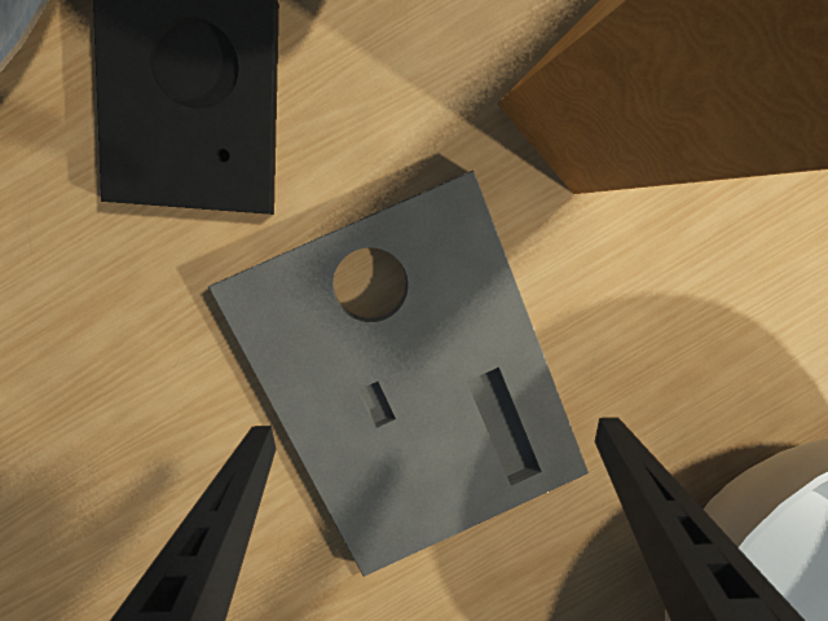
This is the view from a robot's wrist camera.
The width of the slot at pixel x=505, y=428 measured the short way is 1.4 centimeters.
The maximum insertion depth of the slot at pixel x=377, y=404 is 0.5 centimeters.
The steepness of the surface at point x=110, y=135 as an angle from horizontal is 0 deg.
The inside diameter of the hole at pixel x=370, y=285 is 2.8 centimeters.
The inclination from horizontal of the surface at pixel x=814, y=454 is 67 deg.
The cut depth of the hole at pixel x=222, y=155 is 0.6 centimeters.
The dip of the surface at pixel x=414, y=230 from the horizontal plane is 0 deg.
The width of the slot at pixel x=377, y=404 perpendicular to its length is 0.9 centimeters.
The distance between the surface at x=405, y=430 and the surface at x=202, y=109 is 13.6 centimeters.
